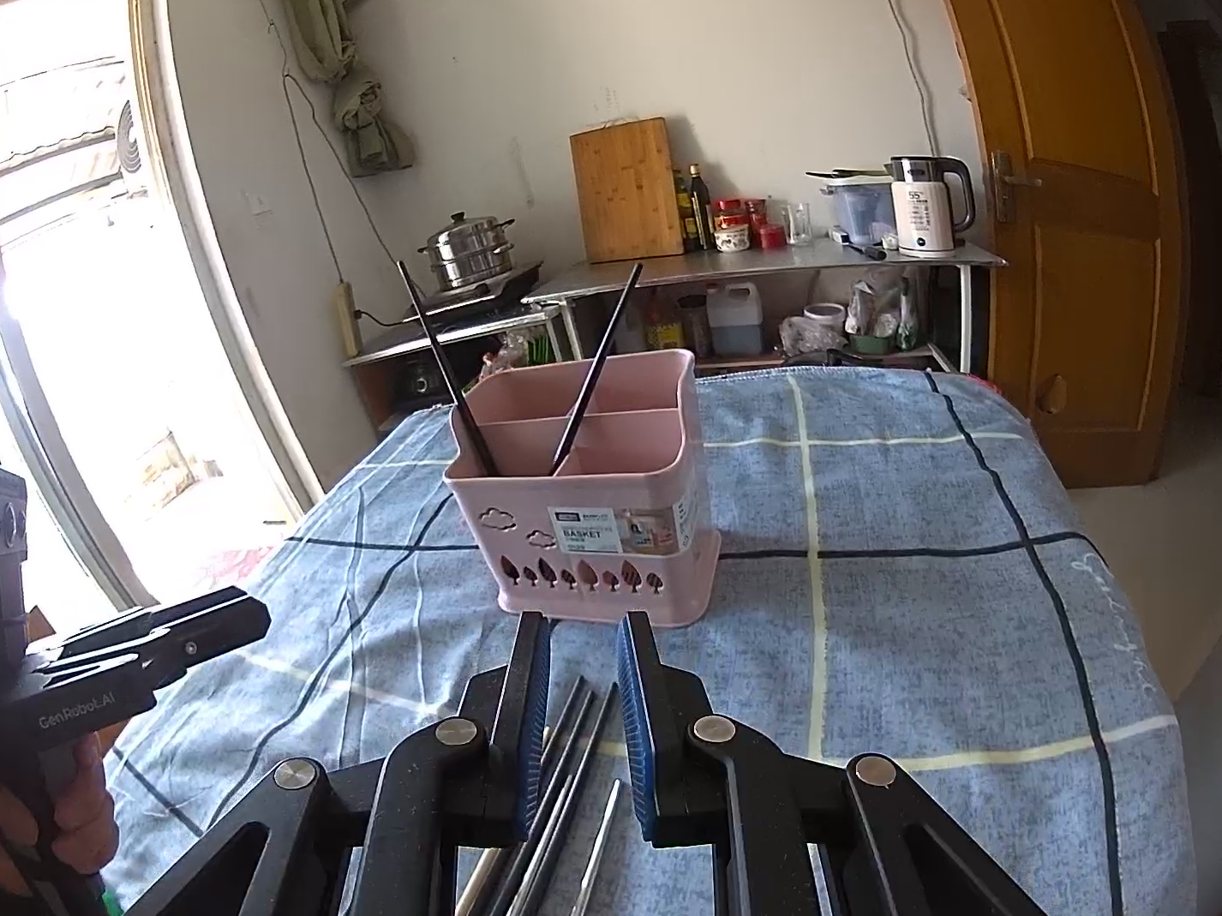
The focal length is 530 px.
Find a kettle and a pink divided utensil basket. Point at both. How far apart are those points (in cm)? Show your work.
Kettle: at (922, 202), depth ≈ 82.9 cm
Pink divided utensil basket: at (617, 535), depth ≈ 28.9 cm
Offset in the image plane ≈ 98.0 cm
Depth offset = 82.9 − 28.9 = 54.0 cm
Distance = √(offset in the image plane² + depth offset²) = √(98.0² + 54.0²) = 111.9 cm
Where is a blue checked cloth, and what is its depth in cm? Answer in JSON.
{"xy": [913, 596], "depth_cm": 26.7}
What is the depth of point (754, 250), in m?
1.270
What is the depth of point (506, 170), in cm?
147.8
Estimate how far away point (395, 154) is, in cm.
146.8
